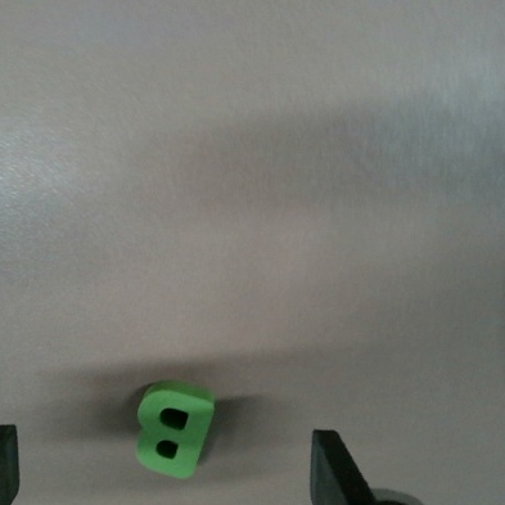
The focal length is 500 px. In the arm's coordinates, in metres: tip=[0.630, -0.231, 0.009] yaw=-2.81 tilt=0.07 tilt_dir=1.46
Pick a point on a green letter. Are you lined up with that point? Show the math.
Green letter: pixel (176, 410)
Going straight down, the gripper lands at: (167, 440)
Error right in the image ≈ 0.003 m
Error up in the image ≈ 0.009 m
Image right, in the arm's axes = (cos(yaw), sin(yaw)) = (cos(-2.81), sin(-2.81)) = (-0.946, -0.326)
Image up, in the arm's axes = (-sin(yaw), cos(yaw)) = (0.326, -0.946)
Move = error right × image right + error up × image up = 0.003 × (-0.946, -0.326) + 0.009 × (0.326, -0.946) = (0.000, -0.009) m
Target = tip + move = (0.630, -0.231) + (0.000, -0.009) = (0.630, -0.240) m
Length of the move = √(0.000² + (-0.009)²) = 0.009 m
Lined up (within 0.02 m)? 0.009 < 0.02, so yes
